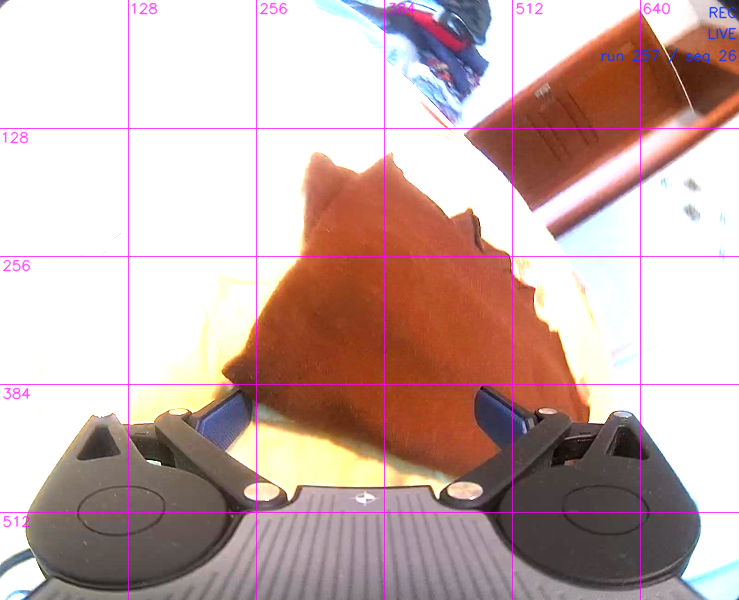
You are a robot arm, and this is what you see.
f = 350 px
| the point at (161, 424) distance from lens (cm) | 8 |
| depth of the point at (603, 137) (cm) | 208 |
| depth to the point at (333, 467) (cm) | 16 |
